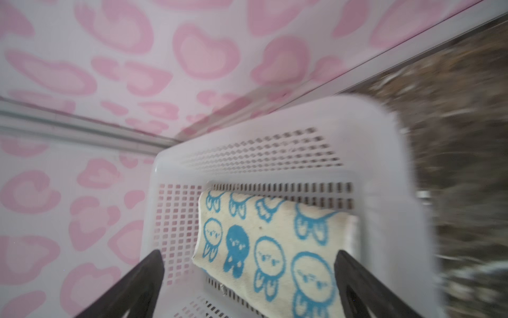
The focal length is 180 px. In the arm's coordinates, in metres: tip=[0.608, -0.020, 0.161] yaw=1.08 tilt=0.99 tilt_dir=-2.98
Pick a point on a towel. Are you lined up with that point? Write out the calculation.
Towel: pixel (268, 245)
Going straight down, the gripper lands at: (322, 237)
Offset right in the picture ≈ -0.070 m
Offset up in the picture ≈ -0.015 m
Picture right, in the arm's axes = (cos(yaw), sin(yaw)) = (cos(1.08), sin(1.08)) = (0.471, 0.882)
Picture up, in the arm's axes = (-sin(yaw), cos(yaw)) = (-0.882, 0.471)
Move = offset right · picture right + offset up · picture up = -0.070 · (0.471, 0.882) + (-0.015) · (-0.882, 0.471) = (-0.020, -0.069) m
Goal = tip + move = (0.608, -0.020) + (-0.020, -0.069) = (0.588, -0.089) m
Distance to move = √((-0.020)² + (-0.069)²) = 0.072 m
Lined up (within 0.02 m)? 0.072 ≥ 0.02, so no
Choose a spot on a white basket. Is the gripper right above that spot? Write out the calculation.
White basket: pixel (323, 154)
Going straight down, the gripper lands at: (322, 237)
Offset right in the picture ≈ 0.016 m
Offset up in the picture ≈ 0.071 m
Picture right, in the arm's axes = (cos(yaw), sin(yaw)) = (cos(1.08), sin(1.08)) = (0.471, 0.882)
Picture up, in the arm's axes = (-sin(yaw), cos(yaw)) = (-0.882, 0.471)
Move = offset right · picture right + offset up · picture up = 0.016 · (0.471, 0.882) + 0.071 · (-0.882, 0.471) = (-0.055, 0.048) m
Goal = tip + move = (0.608, -0.020) + (-0.055, 0.048) = (0.553, 0.028) m
Distance to move = √((-0.055)² + 0.048²) = 0.073 m
Lined up (within 0.02 m)? 0.073 ≥ 0.02, so no
